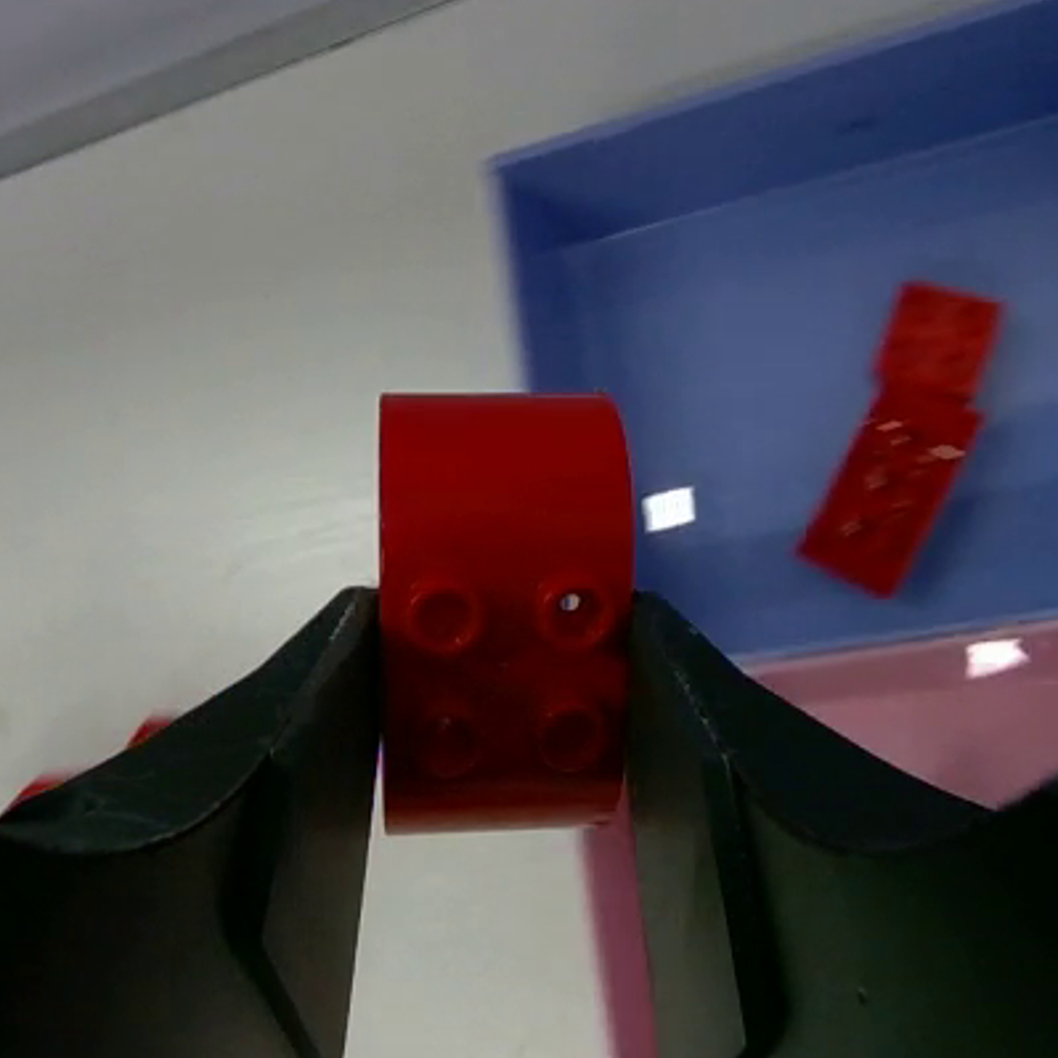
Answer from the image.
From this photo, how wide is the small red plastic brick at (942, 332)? My estimate is 3 centimetres.
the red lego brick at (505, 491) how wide About 3 centimetres.
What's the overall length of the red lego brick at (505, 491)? It's about 6 centimetres long.
